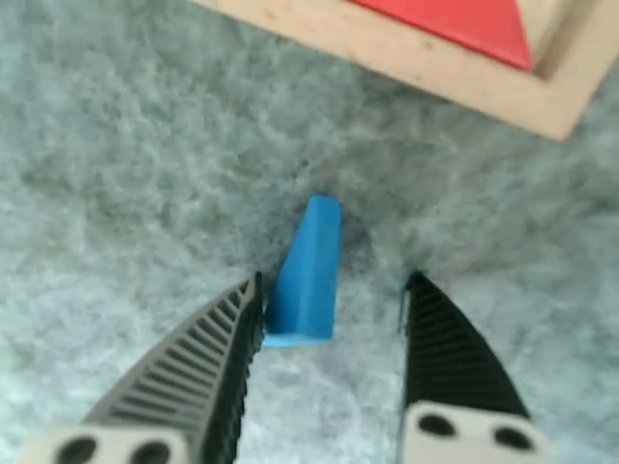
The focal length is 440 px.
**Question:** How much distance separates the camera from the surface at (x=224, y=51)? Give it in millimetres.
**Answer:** about 92 millimetres

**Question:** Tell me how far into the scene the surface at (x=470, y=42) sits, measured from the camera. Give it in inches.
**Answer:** about 3.3 inches

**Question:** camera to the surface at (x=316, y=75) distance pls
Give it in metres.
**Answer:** about 0.094 metres

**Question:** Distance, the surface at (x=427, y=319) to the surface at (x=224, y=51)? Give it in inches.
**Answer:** about 2.9 inches

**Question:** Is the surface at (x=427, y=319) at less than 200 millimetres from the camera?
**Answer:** yes

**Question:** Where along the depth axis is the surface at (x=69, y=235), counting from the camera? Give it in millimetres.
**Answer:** about 109 millimetres

